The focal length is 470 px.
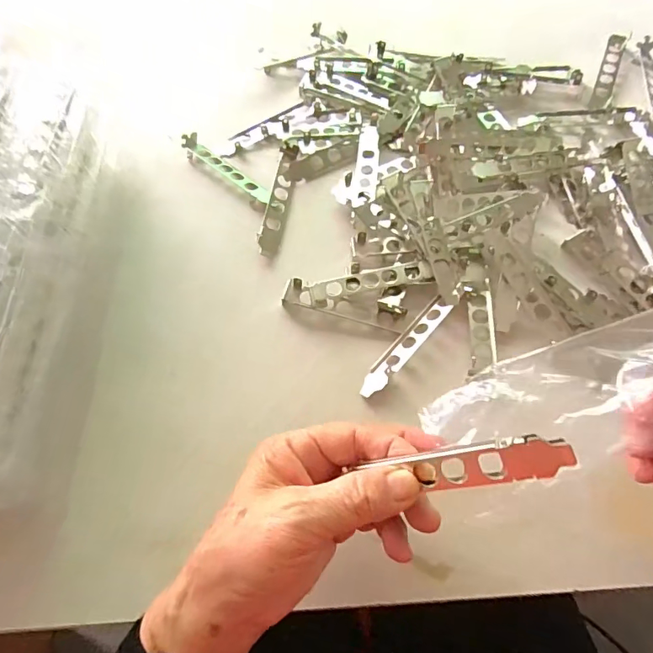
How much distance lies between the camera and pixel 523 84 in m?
0.473

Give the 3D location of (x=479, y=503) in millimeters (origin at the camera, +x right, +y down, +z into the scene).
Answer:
(104, 121, 321)

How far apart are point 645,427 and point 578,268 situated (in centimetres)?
19.4

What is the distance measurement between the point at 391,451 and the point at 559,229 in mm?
278

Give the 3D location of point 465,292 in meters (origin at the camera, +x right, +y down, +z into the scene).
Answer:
(0.112, -0.028, 0.379)

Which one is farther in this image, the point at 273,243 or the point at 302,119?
the point at 302,119

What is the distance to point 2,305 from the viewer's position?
0.936 ft

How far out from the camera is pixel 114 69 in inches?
18.02

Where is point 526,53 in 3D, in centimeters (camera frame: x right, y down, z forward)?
(21.3, -29.1, 50.1)

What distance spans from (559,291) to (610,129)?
0.653ft

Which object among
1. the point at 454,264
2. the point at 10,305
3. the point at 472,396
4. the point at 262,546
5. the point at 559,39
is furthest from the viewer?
the point at 559,39

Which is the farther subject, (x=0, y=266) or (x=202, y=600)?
(x=0, y=266)

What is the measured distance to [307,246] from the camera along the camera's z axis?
1.378 feet

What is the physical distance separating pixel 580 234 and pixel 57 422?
438 millimetres

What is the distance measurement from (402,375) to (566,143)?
27.6 cm

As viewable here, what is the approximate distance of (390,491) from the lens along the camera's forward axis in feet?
0.764

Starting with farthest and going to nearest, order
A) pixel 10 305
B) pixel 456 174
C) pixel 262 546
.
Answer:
1. pixel 456 174
2. pixel 10 305
3. pixel 262 546

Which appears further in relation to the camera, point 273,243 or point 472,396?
point 273,243

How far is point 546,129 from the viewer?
0.439 metres

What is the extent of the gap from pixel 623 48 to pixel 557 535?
493 millimetres

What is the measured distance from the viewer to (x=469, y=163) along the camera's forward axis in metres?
0.429

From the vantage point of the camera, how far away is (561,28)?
52.3 cm

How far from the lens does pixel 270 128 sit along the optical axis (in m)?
0.467
